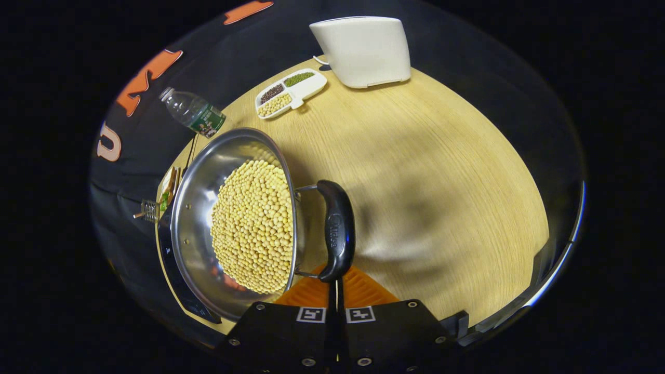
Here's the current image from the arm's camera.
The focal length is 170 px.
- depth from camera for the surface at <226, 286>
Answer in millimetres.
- 183 millimetres
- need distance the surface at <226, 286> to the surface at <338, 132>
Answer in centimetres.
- 27.9 centimetres
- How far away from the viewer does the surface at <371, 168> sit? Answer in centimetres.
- 16.2 centimetres
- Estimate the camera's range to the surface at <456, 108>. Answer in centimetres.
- 14.2 centimetres
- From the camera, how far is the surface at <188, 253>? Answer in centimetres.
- 19.6 centimetres
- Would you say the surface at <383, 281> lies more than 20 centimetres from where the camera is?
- nope
